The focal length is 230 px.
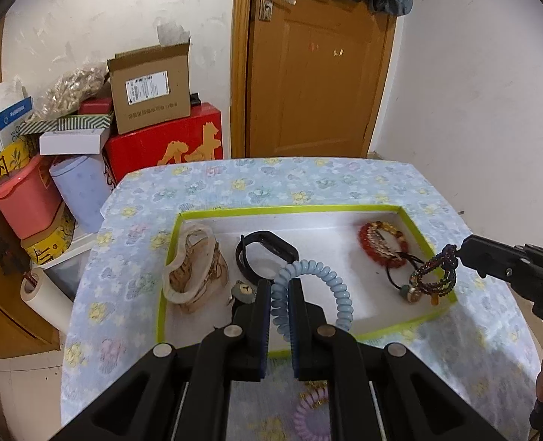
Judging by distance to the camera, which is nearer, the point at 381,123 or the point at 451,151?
the point at 451,151

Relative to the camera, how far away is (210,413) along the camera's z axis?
1.67 inches

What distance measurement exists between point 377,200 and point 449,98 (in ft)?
3.532

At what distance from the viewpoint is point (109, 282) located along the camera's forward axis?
0.658 feet

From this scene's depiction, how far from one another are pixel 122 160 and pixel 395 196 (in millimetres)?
738

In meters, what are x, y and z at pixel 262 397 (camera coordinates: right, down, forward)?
(-0.008, 0.136, 0.139)

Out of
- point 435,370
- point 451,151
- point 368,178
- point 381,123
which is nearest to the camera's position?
point 435,370

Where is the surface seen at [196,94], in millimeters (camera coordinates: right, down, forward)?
(-286, -476, 743)

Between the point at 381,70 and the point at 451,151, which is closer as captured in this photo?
the point at 451,151

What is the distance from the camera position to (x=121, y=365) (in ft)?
0.460

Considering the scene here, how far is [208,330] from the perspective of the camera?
175 millimetres

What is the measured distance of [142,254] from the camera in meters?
0.233

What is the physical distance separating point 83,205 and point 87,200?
2.6cm

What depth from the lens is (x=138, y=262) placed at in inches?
8.89

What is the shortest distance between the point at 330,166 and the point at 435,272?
26.0 cm

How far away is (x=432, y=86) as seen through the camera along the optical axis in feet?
2.821

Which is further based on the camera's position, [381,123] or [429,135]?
[381,123]

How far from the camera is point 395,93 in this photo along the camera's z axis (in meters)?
1.107

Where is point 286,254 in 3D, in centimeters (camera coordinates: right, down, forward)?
(1.5, 3.5, 23.0)

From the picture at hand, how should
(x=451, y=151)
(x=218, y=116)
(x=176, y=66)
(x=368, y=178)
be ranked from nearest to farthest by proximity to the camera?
(x=368, y=178) → (x=176, y=66) → (x=218, y=116) → (x=451, y=151)

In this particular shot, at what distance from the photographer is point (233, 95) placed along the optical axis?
0.807 m

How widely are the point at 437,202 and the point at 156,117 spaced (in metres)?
0.762

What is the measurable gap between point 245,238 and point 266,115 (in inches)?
32.26
